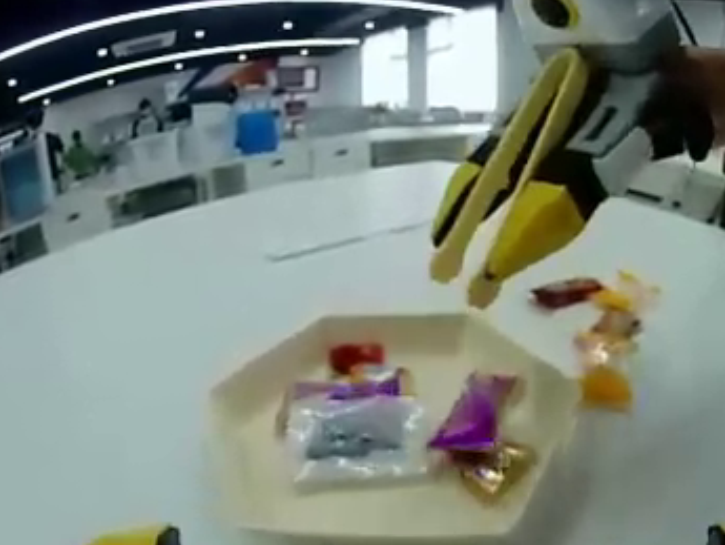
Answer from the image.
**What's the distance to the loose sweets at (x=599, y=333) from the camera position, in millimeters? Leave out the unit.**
303

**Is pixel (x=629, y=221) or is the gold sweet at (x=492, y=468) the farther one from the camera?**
pixel (x=629, y=221)

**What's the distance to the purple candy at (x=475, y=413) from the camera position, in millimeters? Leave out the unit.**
228

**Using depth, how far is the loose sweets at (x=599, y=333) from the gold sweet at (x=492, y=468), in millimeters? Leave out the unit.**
164

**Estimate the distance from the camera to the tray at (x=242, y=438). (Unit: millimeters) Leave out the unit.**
250

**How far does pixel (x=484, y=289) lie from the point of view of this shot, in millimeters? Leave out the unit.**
190

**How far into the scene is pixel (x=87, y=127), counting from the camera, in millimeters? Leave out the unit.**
5319

